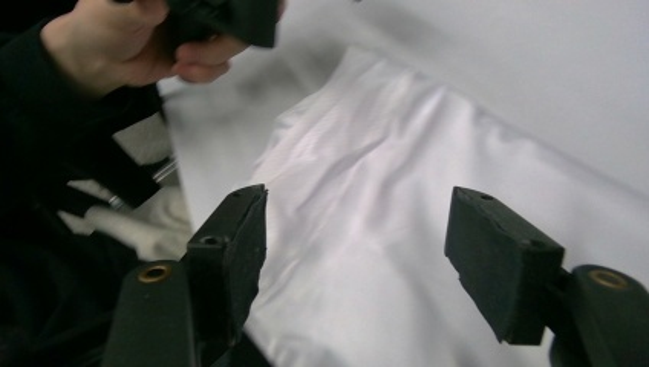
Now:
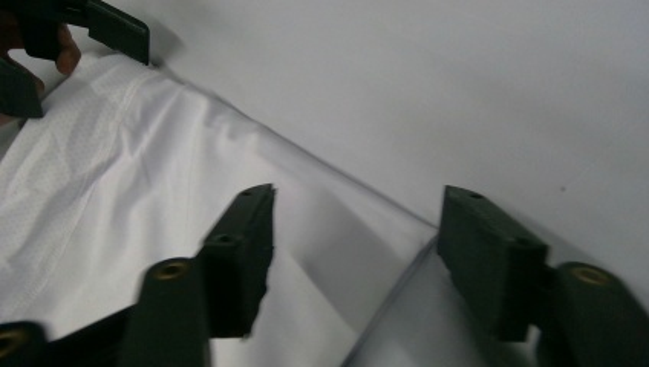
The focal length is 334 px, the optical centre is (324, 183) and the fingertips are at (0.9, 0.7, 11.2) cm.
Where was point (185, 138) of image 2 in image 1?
[449, 132]
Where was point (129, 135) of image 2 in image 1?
[399, 121]
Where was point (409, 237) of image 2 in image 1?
out of view
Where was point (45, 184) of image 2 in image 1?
[328, 152]
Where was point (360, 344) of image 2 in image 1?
out of view
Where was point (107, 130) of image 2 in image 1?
[381, 115]
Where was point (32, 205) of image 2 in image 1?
[317, 169]
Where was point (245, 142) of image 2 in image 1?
[520, 146]
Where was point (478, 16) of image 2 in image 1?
out of view
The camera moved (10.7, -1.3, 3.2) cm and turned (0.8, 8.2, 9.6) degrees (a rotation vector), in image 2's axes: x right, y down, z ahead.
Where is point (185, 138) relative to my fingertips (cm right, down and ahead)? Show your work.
Same point in image 1: (449, 132)
Lens distortion: small
Corrected for the turn = (449, 132) rotated by (-0.8, -8.2, -9.6) degrees = (388, 123)
Shift in x = 388 - 185 = 203 px
Pixels from centre = 388 - 324 = 64 px
Depth = (focal length * move right - pixels from centre * move ahead) / shift = (334 * 10.7 - 64 * 3.2) / 203 = (3573.8 - 204.8) / 203 = 3369 / 203 = 16.6 cm
Right of the camera = (x - centre x) * depth / focal length = (185 - 324) * 16.6 / 334 = -6.9 cm
Down from the camera = (y - centre y) * depth / focal length = (138 - 183) * 16.6 / 334 = -2.2 cm
From the fingertips = (right, down, depth) - fingertips = (-6.9, -2.2, 16.6) - (0.9, 0.7, 11.2) = (-7.8, -2.9, 5.4) cm
Between the fingers? no
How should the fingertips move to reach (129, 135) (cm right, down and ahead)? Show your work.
Same point in image 1: (399, 121)
Lens distortion: small
Corrected for the turn = (399, 121) rotated by (-0.8, -8.2, -9.6) degrees = (339, 120)
Shift in x = 339 - 129 = 210 px
Pixels from centre = 339 - 324 = 15 px
Depth = (focal length * move right - pixels from centre * move ahead) / shift = (334 * 10.7 - 15 * 3.2) / 210 = (3573.8 - 48) / 210 = 3525.8 / 210 = 16.8 cm
Right of the camera = (x - centre x) * depth / focal length = (129 - 324) * 16.8 / 334 = -9.8 cm
Down from the camera = (y - centre y) * depth / focal length = (135 - 183) * 16.8 / 334 = -2.4 cm
From the fingertips = (right, down, depth) - fingertips = (-9.8, -2.4, 16.8) - (0.9, 0.7, 11.2) = (-10.7, -3.1, 5.6) cm
Between the fingers? no
